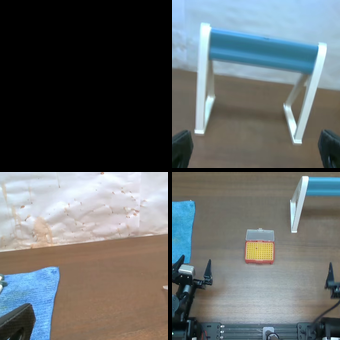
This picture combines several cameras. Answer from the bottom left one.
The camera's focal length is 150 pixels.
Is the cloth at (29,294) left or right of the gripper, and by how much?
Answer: Left: 18 cm
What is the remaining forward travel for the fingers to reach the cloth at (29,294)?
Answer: 20 cm
